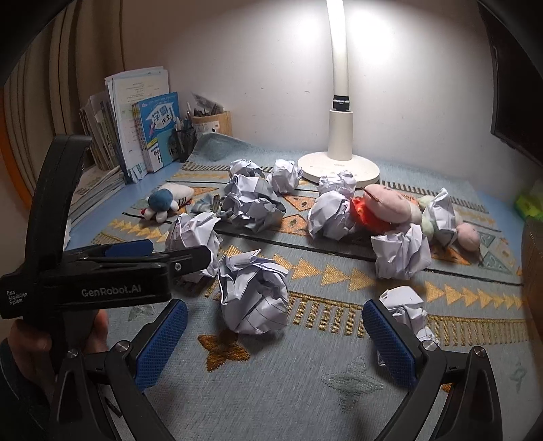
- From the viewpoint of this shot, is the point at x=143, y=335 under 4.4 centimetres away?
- no
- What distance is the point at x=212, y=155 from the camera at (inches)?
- The depth is 17.7 inches.
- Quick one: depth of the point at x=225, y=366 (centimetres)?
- About 12.8 centimetres.
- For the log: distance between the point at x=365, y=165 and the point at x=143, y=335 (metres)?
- I get 0.399 metres.
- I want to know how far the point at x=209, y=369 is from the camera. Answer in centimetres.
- That's 12.6 centimetres.
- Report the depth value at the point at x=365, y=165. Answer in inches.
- Around 13.6 inches.
